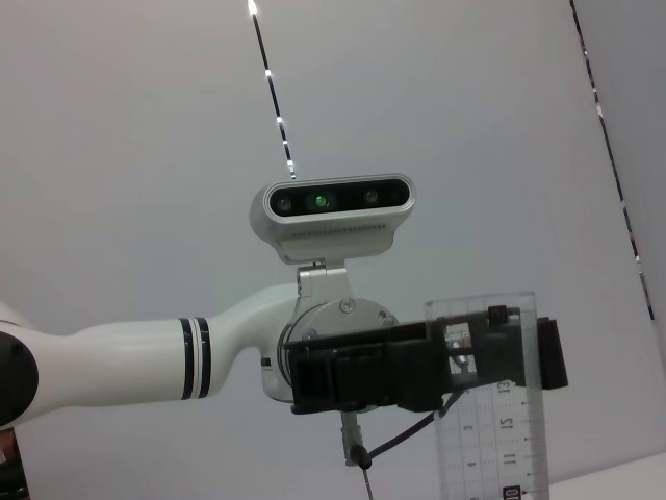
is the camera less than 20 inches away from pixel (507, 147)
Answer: No
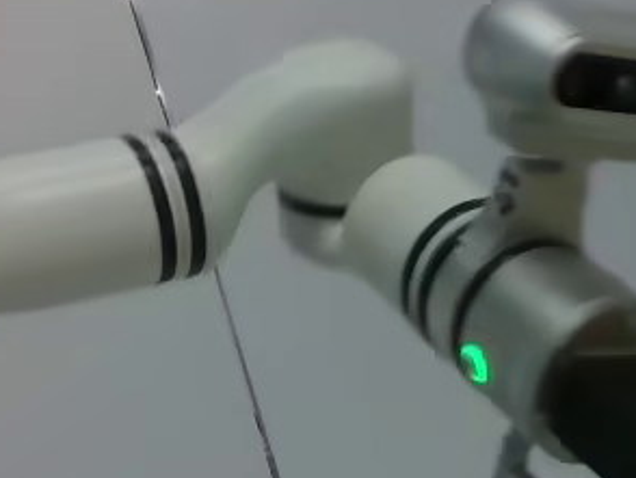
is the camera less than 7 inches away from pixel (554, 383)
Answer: No
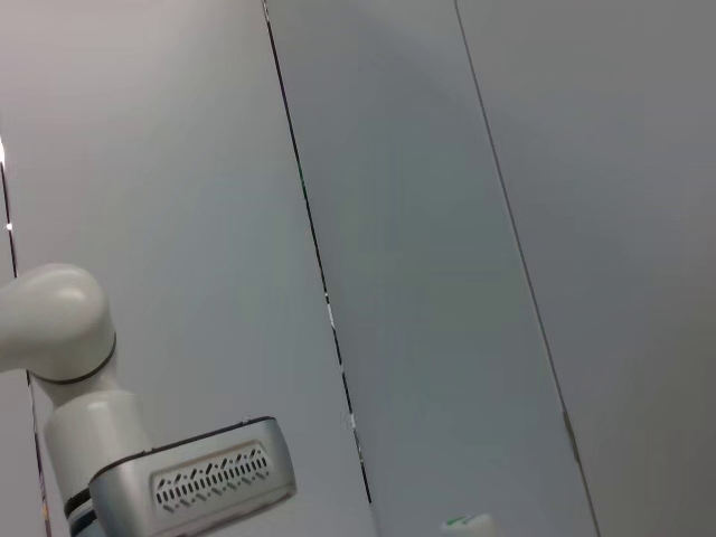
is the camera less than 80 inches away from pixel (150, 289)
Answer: Yes
